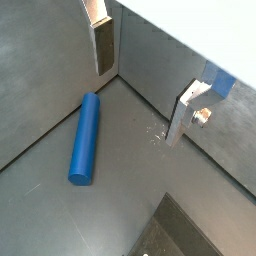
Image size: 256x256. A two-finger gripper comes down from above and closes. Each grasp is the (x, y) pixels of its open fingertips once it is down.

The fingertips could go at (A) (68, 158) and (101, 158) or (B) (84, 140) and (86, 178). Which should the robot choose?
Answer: A

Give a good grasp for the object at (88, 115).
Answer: [[74, 138], [102, 139]]

